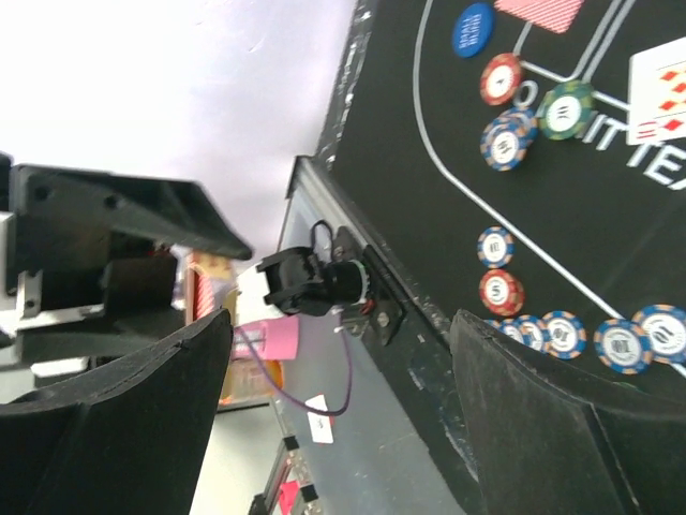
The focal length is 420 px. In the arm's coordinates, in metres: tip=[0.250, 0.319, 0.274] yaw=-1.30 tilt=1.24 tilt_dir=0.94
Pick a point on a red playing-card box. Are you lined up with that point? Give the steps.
Red playing-card box: pixel (553, 15)
Where the gripper would land if lowered vertically: (682, 288)
Gap right in the picture ≈ -0.090 m
Gap up in the picture ≈ 0.220 m
Picture right, in the arm's axes = (cos(yaw), sin(yaw)) = (cos(-1.30), sin(-1.30)) = (0.267, -0.964)
Picture up, in the arm's axes = (-sin(yaw), cos(yaw)) = (0.964, 0.267)
Move = gap right * picture right + gap up * picture up = -0.090 * (0.267, -0.964) + 0.220 * (0.964, 0.267) = (0.188, 0.145) m
Goal = tip + move = (0.250, 0.319) + (0.188, 0.145) = (0.438, 0.464) m
Length of the move = sqrt(0.188^2 + 0.145^2) = 0.237 m
Lined up (within 0.02 m)? 0.237 >= 0.02, so no
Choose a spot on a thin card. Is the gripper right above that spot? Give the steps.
Thin card: pixel (656, 69)
Where the gripper would land if lowered vertically: (682, 288)
Gap right in the picture ≈ -0.016 m
Gap up in the picture ≈ 0.149 m
Picture right, in the arm's axes = (cos(yaw), sin(yaw)) = (cos(-1.30), sin(-1.30)) = (0.267, -0.964)
Picture up, in the arm's axes = (-sin(yaw), cos(yaw)) = (0.964, 0.267)
Move = gap right * picture right + gap up * picture up = -0.016 * (0.267, -0.964) + 0.149 * (0.964, 0.267) = (0.139, 0.055) m
Goal = tip + move = (0.250, 0.319) + (0.139, 0.055) = (0.389, 0.374) m
Length of the move = sqrt(0.139^2 + 0.055^2) = 0.149 m
Lined up (within 0.02 m)? 0.149 >= 0.02, so no
